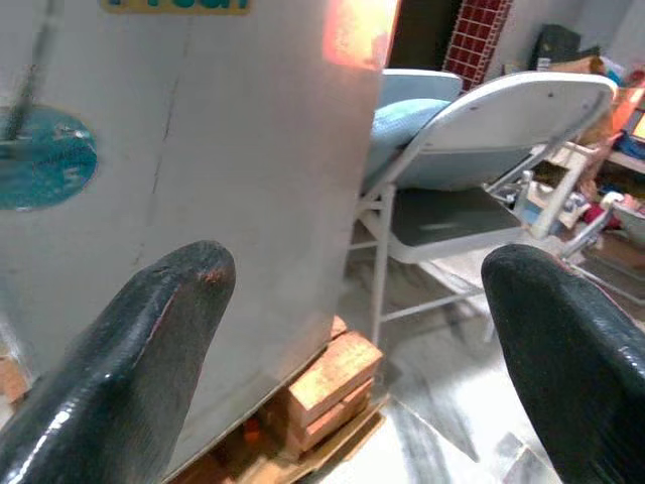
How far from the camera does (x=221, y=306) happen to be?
0.096 m

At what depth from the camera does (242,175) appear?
40.8cm

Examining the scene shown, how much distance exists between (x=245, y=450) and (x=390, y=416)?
322mm

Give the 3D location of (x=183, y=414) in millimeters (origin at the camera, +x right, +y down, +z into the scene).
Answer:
(-27, 34, 79)

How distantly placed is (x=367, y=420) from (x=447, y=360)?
31.2 centimetres

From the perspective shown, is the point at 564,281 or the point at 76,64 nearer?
the point at 564,281

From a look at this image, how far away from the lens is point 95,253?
12.57 inches

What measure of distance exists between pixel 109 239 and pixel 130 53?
0.141 m

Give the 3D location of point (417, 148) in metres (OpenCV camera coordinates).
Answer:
(0.161, -0.155, 0.696)

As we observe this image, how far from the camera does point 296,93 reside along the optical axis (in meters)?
0.417

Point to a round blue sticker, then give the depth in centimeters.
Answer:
[44,159], 26.1 centimeters

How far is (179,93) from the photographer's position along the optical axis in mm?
314

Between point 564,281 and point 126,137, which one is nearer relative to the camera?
point 564,281

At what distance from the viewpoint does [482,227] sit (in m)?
0.899

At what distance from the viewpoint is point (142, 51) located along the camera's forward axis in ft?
0.914

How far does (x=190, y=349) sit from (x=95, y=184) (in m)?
0.265

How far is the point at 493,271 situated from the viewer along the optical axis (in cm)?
9.6

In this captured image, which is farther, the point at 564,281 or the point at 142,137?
the point at 142,137
